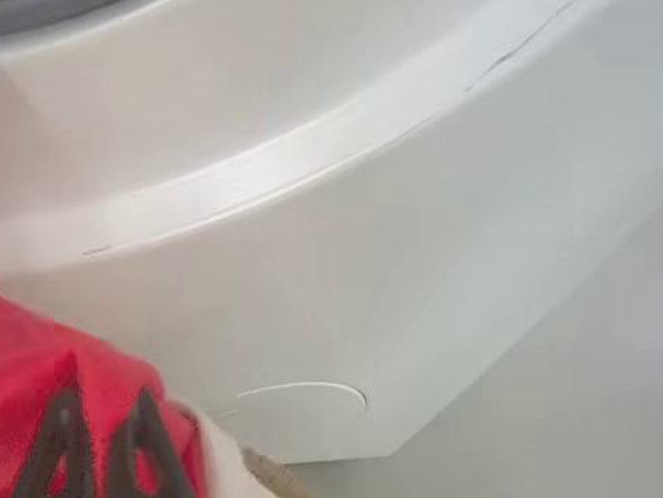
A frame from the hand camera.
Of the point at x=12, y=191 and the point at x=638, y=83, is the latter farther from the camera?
yes
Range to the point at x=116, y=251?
Its depth is about 0.242 meters.
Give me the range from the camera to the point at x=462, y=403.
Estimated at 0.566 meters.
